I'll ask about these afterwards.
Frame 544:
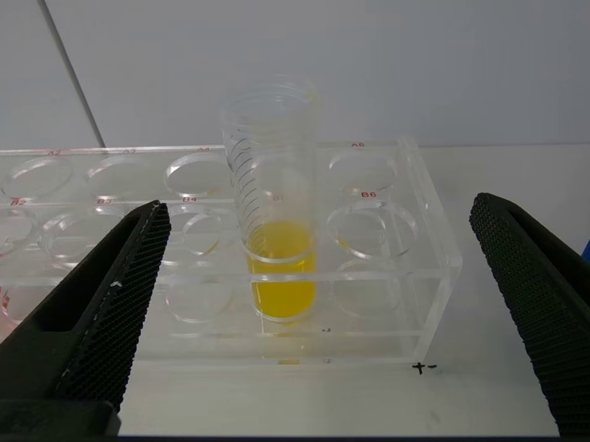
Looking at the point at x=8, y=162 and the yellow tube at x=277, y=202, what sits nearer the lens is the yellow tube at x=277, y=202.
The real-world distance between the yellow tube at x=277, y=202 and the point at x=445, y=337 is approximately 10.9 cm.
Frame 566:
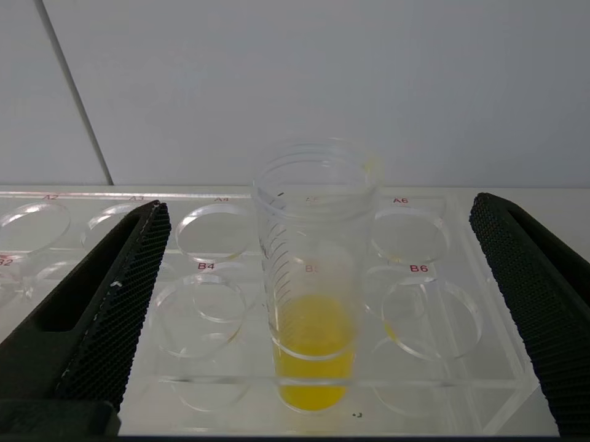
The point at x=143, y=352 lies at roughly 18.5 cm from the camera.
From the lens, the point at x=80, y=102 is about 24.6 cm away.
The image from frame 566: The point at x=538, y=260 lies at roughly 9.2 cm from the camera.
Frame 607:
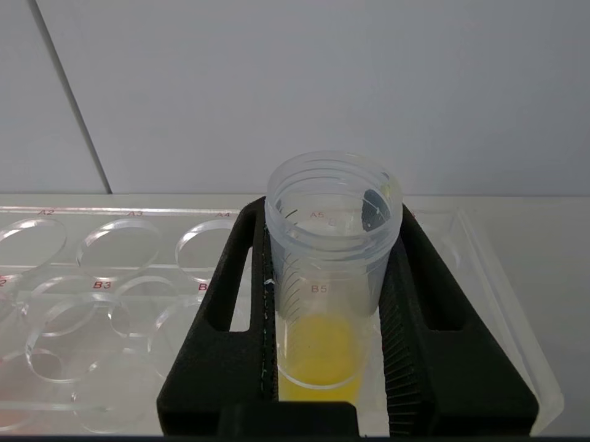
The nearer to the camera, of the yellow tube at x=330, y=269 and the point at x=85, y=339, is the yellow tube at x=330, y=269.
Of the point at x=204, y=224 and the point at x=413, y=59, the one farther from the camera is the point at x=204, y=224.
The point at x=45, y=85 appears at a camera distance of 23.1 cm.
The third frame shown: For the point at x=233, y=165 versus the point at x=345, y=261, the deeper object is the point at x=233, y=165.
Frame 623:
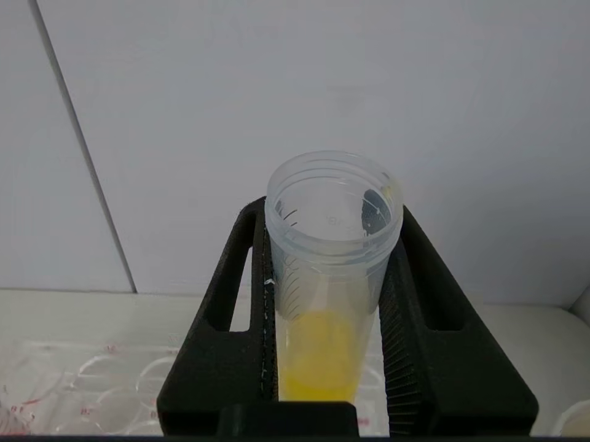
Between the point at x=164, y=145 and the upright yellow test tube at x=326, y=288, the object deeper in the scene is the point at x=164, y=145.
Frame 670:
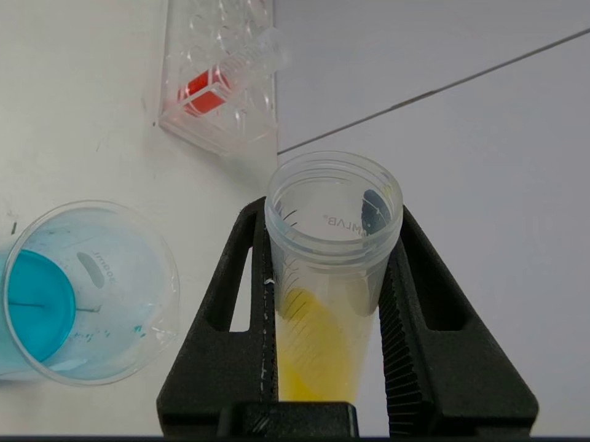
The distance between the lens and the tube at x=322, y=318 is 10.6 cm.
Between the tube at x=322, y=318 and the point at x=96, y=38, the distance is 32.3 cm.
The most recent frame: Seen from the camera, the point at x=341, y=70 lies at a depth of 47.3 cm.
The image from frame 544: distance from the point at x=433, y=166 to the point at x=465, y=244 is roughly 7.8 cm
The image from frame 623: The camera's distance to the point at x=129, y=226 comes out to 30.4 cm.
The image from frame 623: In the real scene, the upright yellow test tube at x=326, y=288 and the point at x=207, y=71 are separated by 17.5 cm, point to point.
